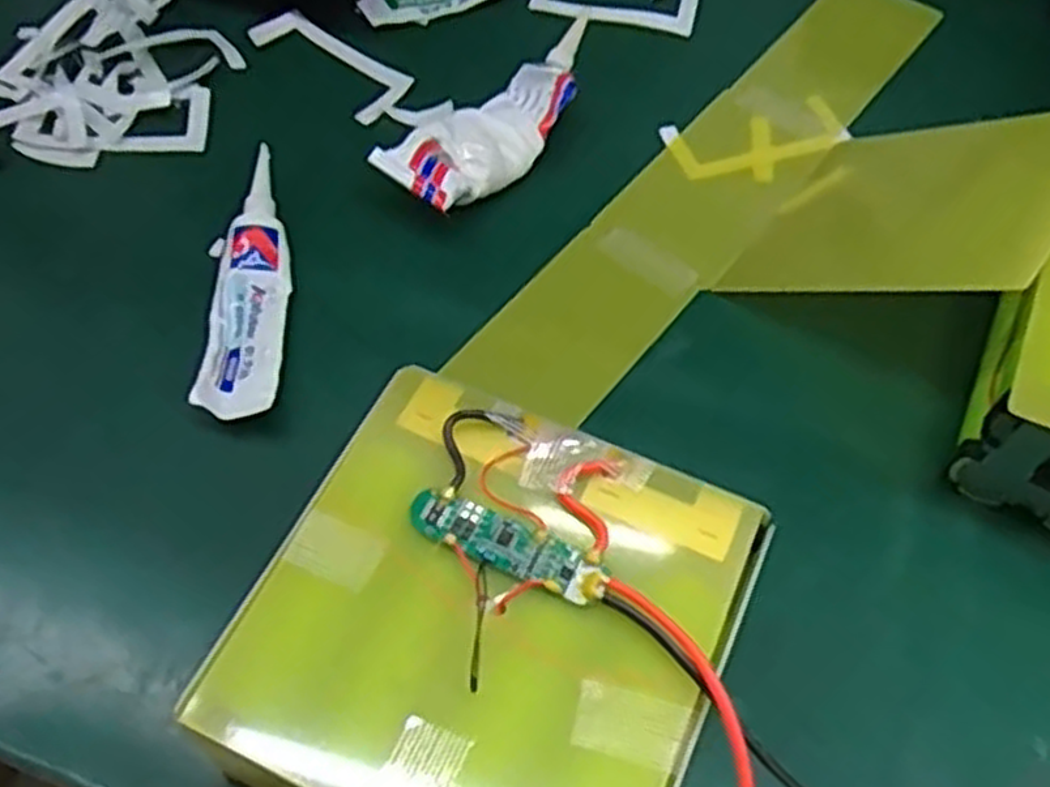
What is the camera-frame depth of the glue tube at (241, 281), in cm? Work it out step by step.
Edge pixels: (266, 143), (228, 422)
Actual size across the line of sight ≈ 13.1 cm
Apparent size = √((266 − 228)² + (422 − 143)²) = 282 px
Focal length ≈ 950 px
Distance = focal length × actual size / apparent size = 950 × 13.1 / 282 = 44.1 cm
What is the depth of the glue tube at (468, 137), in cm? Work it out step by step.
Edge pixels: (369, 163), (588, 23)
Actual size across the line of sight ≈ 13.5 cm
Apparent size = √((588 − 369)² + (163 − 23)²) = 260 px
Distance = focal length × actual size / apparent size = 950 × 13.5 / 260 = 49.3 cm
